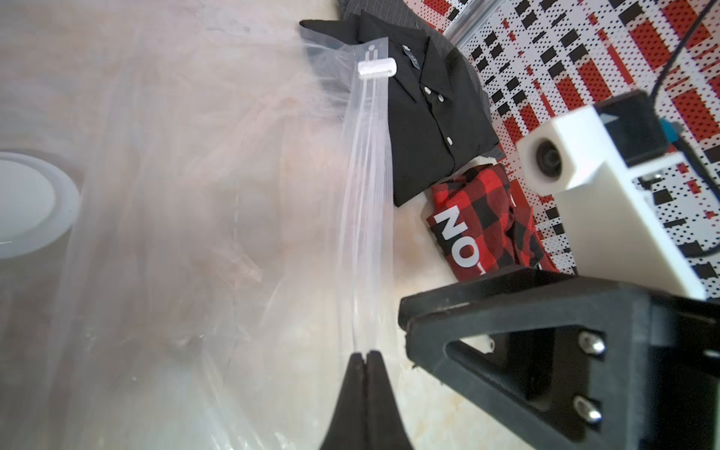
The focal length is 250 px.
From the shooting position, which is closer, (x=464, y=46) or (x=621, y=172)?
(x=621, y=172)

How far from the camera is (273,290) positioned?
0.194 metres

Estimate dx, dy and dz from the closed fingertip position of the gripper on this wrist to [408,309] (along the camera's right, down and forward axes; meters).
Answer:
(0.026, -0.005, 0.046)

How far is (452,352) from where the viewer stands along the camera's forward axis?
0.106 metres

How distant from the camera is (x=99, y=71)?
178 mm

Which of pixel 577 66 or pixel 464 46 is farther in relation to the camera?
pixel 464 46

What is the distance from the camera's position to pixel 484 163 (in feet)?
1.488

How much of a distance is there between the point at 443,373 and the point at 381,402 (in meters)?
0.043

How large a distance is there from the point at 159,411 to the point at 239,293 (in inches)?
2.76

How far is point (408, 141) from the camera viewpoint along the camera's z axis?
314mm

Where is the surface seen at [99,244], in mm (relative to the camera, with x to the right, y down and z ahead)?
(-157, 13, 150)

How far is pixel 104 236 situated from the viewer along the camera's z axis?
15.2cm

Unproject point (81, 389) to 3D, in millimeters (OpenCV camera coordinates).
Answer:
(-145, 80, 129)

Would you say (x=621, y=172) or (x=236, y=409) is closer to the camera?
(x=621, y=172)

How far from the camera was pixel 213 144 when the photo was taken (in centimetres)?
20.5

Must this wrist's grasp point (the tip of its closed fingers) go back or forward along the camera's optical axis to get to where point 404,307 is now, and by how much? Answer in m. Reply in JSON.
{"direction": "forward", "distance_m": 0.047}

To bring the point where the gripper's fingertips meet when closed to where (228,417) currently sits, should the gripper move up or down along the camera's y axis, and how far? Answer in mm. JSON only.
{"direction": "down", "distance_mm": 63}

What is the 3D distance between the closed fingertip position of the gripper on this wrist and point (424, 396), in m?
0.182

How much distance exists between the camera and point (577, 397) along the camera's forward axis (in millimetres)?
93

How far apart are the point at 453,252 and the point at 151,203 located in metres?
0.288

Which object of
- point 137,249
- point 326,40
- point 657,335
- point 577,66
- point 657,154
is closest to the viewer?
point 657,335

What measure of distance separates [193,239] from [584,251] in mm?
240

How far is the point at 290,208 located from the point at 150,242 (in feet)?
0.324

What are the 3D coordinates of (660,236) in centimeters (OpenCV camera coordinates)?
(11.9, 0.5, 10.0)

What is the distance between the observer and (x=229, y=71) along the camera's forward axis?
0.236 metres

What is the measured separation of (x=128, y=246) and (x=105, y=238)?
0.011 meters

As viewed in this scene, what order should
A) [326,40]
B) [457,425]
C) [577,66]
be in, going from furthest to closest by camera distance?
[577,66] > [326,40] > [457,425]
